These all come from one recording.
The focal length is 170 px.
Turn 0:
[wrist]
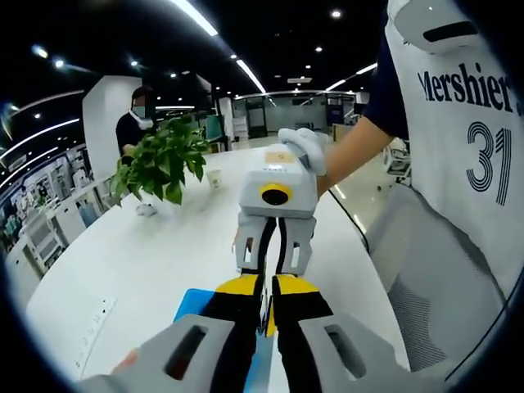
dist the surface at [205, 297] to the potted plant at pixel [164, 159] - 0.39 meters.
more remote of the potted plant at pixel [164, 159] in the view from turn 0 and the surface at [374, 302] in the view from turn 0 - The potted plant at pixel [164, 159] in the view from turn 0.
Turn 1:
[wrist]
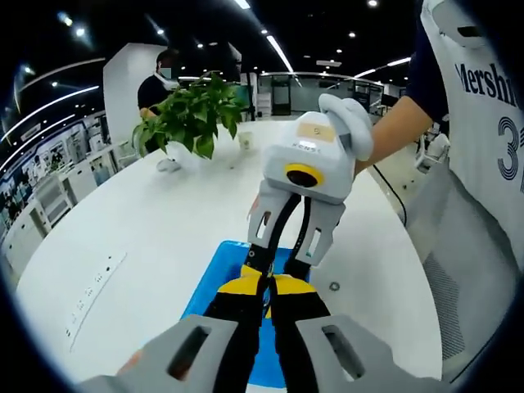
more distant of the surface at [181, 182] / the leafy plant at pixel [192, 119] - The surface at [181, 182].
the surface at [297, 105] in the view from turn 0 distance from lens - 5.36 meters.
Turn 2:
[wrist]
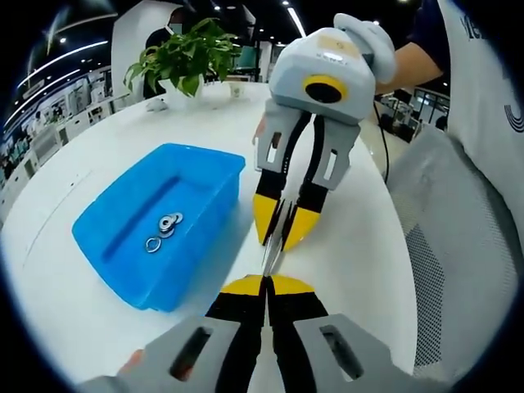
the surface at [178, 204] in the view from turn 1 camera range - 0.41 meters.
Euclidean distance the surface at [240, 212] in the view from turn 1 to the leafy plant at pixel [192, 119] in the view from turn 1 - 0.30 meters.
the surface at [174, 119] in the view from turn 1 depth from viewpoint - 0.42 meters.
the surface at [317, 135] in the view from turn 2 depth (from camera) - 0.14 meters.
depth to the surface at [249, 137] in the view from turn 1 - 0.71 meters.
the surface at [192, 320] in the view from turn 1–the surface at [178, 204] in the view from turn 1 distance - 0.41 meters.
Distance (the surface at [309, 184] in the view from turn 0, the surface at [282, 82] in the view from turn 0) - 6.12 meters.
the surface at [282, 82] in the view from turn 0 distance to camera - 4.87 meters.
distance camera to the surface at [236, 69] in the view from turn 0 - 3.63 meters.
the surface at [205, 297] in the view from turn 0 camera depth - 0.24 meters.
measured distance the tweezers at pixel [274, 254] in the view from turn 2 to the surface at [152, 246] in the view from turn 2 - 0.12 meters.
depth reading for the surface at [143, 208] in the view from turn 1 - 0.40 meters.
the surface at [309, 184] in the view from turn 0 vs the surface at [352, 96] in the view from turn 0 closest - The surface at [309, 184] in the view from turn 0.
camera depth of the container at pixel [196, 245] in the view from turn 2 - 0.13 meters.
